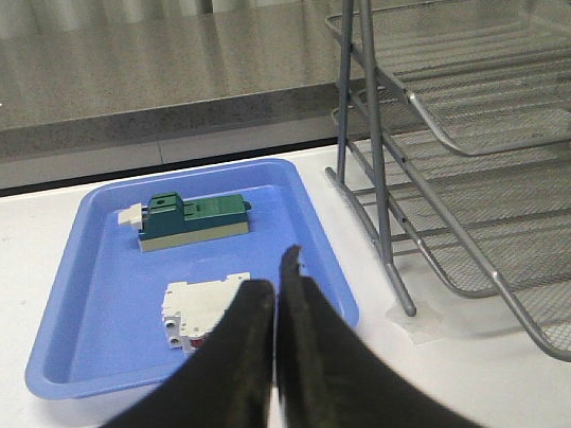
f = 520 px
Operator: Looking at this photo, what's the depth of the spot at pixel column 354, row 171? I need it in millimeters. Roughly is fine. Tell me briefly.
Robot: The camera is separated from the spot at pixel column 354, row 171 by 662 millimetres.
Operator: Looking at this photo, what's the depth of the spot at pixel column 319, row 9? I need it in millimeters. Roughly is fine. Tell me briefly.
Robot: The camera is separated from the spot at pixel column 319, row 9 by 1112 millimetres.
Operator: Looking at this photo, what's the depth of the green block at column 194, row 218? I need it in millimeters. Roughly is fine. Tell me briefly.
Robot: The camera is separated from the green block at column 194, row 218 by 560 millimetres.
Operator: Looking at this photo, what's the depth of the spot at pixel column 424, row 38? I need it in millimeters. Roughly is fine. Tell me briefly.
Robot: The camera is separated from the spot at pixel column 424, row 38 by 605 millimetres.
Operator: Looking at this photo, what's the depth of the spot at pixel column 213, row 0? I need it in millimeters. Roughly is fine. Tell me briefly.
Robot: The camera is separated from the spot at pixel column 213, row 0 by 1152 millimetres.
